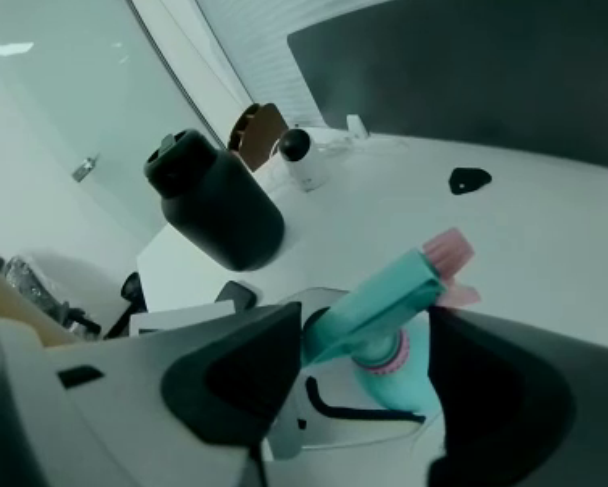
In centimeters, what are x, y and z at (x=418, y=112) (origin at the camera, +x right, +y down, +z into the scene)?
(18.5, -21.6, 33.2)

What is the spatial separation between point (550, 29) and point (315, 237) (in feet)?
1.351

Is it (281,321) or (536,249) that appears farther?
(536,249)

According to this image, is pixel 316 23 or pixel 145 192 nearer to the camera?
pixel 316 23

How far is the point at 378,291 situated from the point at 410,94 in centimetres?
36.2

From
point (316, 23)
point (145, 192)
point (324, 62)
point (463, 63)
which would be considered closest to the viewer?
point (463, 63)

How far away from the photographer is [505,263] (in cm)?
21.5

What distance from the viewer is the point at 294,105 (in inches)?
24.18

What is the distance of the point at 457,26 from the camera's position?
177 mm

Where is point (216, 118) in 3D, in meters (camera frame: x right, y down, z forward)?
(-0.632, -0.821, 1.536)

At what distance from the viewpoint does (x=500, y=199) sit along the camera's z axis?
0.249m

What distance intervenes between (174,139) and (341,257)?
0.912 feet

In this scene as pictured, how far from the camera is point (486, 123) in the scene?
0.844 ft

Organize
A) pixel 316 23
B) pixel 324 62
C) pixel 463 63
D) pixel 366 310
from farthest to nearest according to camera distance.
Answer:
pixel 324 62, pixel 316 23, pixel 463 63, pixel 366 310

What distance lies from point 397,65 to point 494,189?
0.782 ft

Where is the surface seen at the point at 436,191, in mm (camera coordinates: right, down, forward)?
(190, -72, 312)

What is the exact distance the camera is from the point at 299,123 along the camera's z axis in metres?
0.666

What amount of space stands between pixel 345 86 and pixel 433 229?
31.8 cm

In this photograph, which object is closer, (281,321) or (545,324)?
(281,321)

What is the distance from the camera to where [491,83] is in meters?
0.205

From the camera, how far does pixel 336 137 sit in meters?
0.518

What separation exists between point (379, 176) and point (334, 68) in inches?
8.88

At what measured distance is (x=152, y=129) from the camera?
4.224 feet
